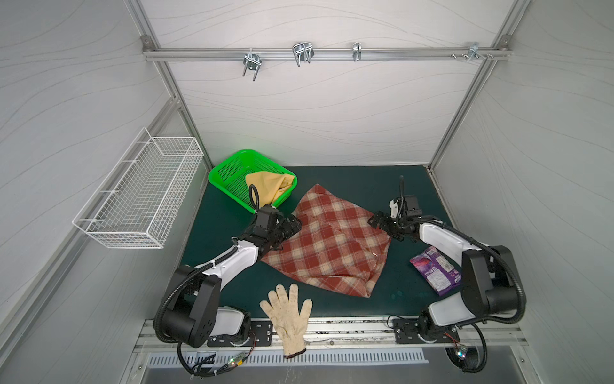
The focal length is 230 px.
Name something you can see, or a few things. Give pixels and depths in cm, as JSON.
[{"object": "white wire basket", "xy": [136, 204], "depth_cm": 69.6}, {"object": "white knit work glove", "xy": [290, 321], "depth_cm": 76.8}]
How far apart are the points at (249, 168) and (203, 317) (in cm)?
88.2
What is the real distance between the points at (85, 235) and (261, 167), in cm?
73.2
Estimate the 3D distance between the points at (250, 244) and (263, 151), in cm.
67.6
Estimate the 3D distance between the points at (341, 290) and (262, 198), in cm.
49.2
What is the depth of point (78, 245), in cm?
53.1
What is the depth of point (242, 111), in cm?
101.8
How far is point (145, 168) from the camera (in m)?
0.746
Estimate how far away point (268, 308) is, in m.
0.796
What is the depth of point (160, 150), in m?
0.808
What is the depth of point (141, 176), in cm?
72.9
